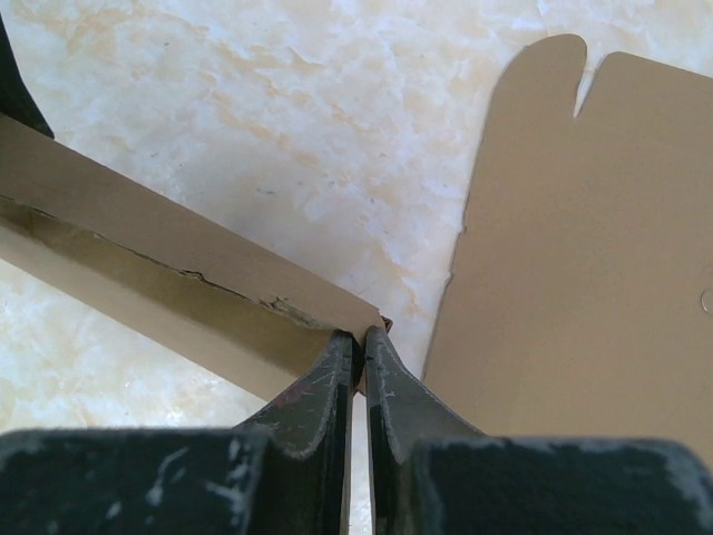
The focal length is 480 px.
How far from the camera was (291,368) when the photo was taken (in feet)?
0.52

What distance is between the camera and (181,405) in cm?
28.1

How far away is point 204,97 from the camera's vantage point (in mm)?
314

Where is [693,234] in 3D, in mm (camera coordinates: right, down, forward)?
(231, -22, 318)

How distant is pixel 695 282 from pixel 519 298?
125 mm

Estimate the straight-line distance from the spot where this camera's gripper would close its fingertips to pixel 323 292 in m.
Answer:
0.02

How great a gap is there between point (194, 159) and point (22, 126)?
0.497 ft

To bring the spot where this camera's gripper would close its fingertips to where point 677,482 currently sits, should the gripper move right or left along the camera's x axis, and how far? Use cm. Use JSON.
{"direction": "right", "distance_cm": 2.0}

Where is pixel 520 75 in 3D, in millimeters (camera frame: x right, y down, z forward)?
(115, -134, 331)

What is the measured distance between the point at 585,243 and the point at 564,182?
1.72 inches

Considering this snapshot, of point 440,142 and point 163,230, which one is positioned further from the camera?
point 440,142

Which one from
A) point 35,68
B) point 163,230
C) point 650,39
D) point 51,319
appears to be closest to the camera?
point 163,230

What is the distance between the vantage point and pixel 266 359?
0.519 ft

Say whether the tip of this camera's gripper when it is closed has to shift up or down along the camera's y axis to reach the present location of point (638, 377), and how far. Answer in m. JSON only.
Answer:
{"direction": "down", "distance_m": 0.049}

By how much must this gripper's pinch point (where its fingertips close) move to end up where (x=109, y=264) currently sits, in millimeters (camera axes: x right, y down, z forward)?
(-81, -22, 8)

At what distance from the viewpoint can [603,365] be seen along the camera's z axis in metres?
0.30

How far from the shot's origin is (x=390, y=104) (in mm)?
322

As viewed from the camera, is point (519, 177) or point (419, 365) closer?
point (419, 365)

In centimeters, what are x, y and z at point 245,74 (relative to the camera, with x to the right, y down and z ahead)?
(-7.3, -12.7, 31.9)

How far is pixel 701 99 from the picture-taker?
0.34 metres

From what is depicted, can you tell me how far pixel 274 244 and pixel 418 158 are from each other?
109mm

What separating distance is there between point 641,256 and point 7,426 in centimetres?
39.9

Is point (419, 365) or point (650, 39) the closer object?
point (419, 365)

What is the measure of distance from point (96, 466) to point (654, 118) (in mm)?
394

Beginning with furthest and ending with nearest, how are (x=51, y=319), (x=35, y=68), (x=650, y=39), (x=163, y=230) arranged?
(x=650, y=39), (x=35, y=68), (x=51, y=319), (x=163, y=230)

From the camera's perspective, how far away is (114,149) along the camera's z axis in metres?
0.30

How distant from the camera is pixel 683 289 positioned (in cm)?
31.1
